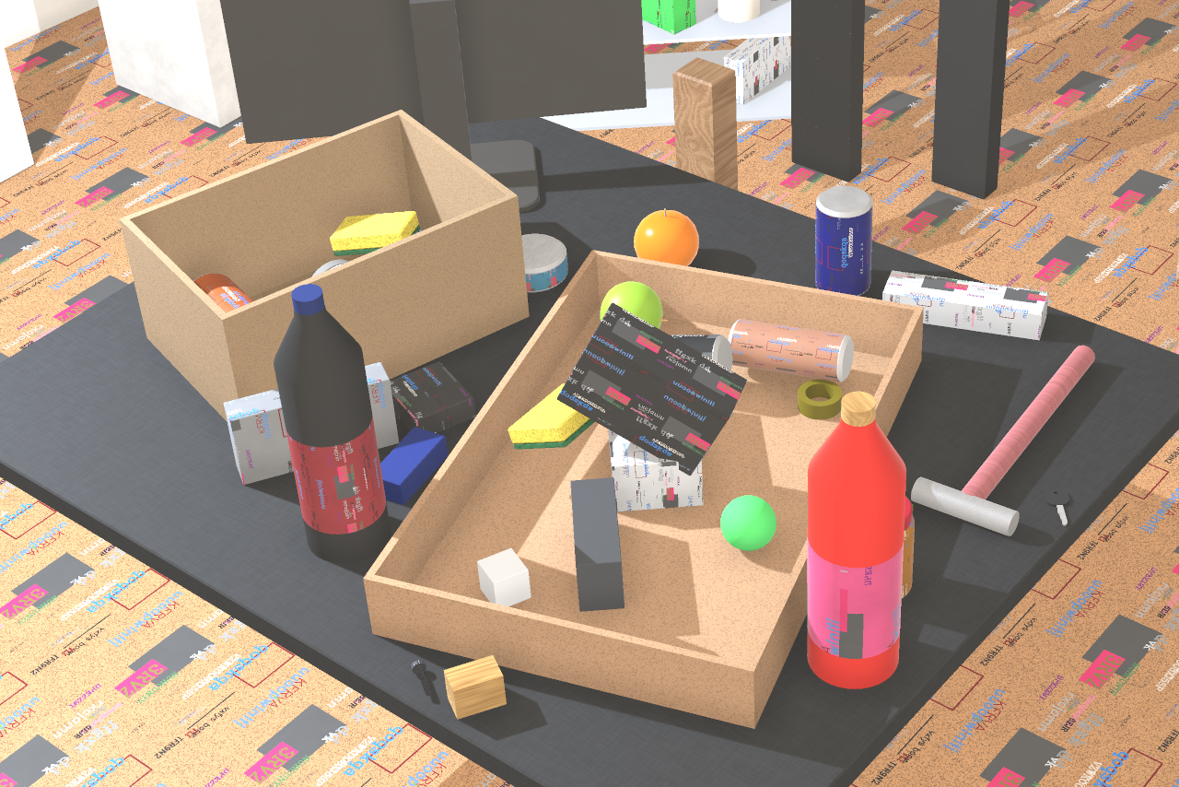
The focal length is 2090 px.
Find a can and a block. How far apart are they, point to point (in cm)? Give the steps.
Can: pixel (791, 350), depth: about 232.3 cm
Block: pixel (474, 687), depth: about 197.1 cm
Offset across the image: about 46.4 cm
Depth offset = 232.3 - 197.1 = 35.2 cm
Distance = sqrt(offset across the image^2 + depth offset^2) = sqrt(46.4^2 + 35.2^2) = 58.2 cm
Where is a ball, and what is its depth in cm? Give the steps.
Location: (748, 522)
Edges: (729, 503), (768, 542)
Size in pixels = sqrt((768 - 729)^2 + (542 - 503)^2) = 55 px
Real size: about 5.6 cm
Distance = focal length * real size / size in pixels = 2090 * 5.6 / 55 = 212.8 cm
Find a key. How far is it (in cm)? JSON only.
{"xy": [1058, 502], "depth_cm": 217.6}
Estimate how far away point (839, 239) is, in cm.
243.8
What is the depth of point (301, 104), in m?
2.66
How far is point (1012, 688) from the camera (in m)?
2.96
